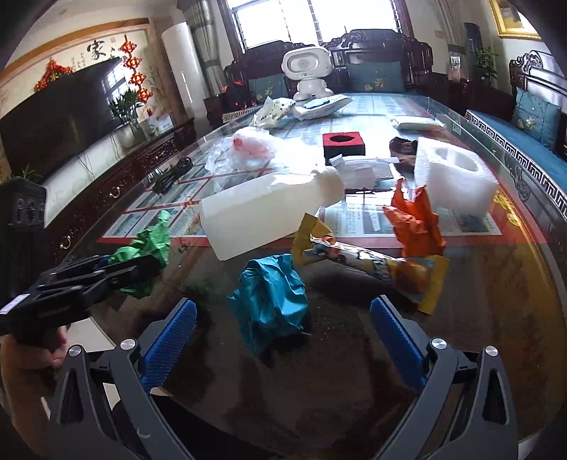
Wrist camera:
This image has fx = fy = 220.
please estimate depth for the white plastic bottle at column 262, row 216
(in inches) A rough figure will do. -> about 7 inches
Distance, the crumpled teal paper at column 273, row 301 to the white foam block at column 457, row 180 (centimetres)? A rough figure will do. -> about 19 centimetres
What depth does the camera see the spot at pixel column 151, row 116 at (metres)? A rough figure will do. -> about 1.74 metres
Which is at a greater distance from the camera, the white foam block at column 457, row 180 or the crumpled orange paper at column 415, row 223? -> the white foam block
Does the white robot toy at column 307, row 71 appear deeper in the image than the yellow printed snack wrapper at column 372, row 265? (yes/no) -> yes
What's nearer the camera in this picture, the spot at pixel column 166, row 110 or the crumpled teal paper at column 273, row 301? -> the crumpled teal paper at column 273, row 301
